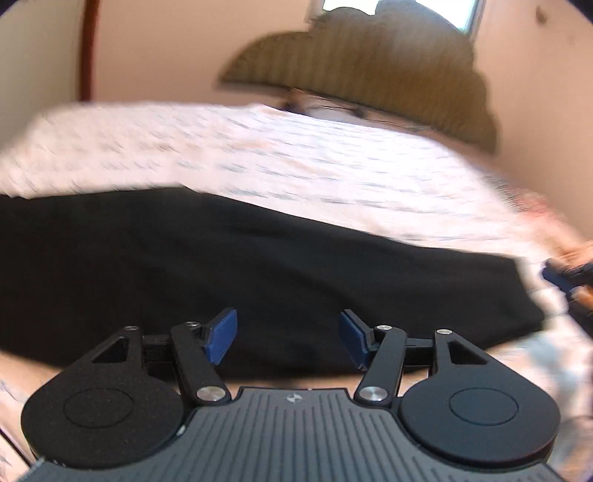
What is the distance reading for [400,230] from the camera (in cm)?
34.4

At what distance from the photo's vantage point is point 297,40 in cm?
109.3

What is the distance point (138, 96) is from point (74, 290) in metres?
1.467

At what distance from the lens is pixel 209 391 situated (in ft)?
0.203

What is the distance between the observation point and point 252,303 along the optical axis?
0.207m

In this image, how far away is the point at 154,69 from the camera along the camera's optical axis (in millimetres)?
1076

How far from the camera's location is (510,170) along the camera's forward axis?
1.743 meters

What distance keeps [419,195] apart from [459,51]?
1.605 meters

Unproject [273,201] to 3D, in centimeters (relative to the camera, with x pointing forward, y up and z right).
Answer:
(32.7, 5.8, -2.4)

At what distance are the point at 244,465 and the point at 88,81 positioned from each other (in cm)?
172.6

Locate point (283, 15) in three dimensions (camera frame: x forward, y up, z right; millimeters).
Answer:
(1018, 1183, -49)

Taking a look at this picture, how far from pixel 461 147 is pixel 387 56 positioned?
0.923 m

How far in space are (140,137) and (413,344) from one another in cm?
48.4

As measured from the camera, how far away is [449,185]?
21.31 inches

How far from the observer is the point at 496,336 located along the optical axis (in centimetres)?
23.4

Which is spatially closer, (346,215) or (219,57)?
(346,215)

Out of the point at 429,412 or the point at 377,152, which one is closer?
the point at 429,412

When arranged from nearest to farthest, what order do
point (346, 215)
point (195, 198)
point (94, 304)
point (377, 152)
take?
point (94, 304)
point (195, 198)
point (346, 215)
point (377, 152)

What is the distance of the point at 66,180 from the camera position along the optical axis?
264 mm

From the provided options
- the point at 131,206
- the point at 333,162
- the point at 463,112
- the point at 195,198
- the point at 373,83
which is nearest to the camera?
the point at 131,206

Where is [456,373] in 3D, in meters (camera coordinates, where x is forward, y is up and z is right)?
(0.061, -0.034, 0.045)

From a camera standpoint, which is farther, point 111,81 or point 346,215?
point 111,81

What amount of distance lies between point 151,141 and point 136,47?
1.184m
